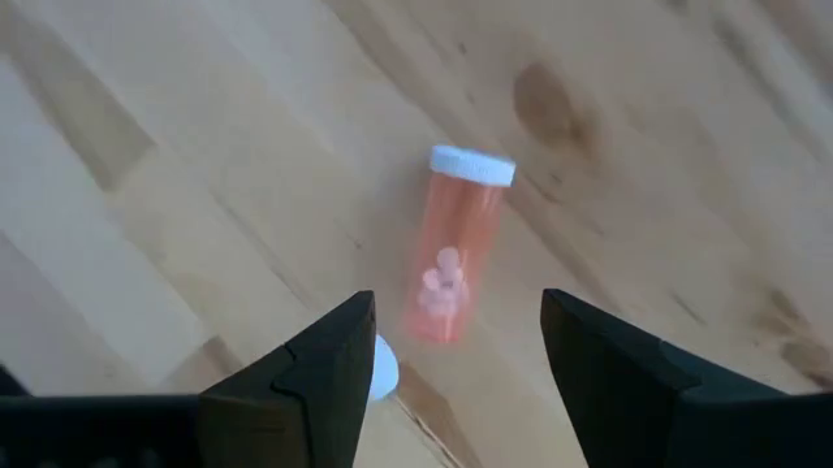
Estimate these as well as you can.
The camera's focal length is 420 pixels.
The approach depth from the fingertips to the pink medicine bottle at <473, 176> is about 3.1cm.
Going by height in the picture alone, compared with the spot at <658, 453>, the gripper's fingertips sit higher.
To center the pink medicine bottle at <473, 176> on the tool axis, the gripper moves 0.4cm to the right and 2.7cm up.
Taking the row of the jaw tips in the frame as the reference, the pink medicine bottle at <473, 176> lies above it.
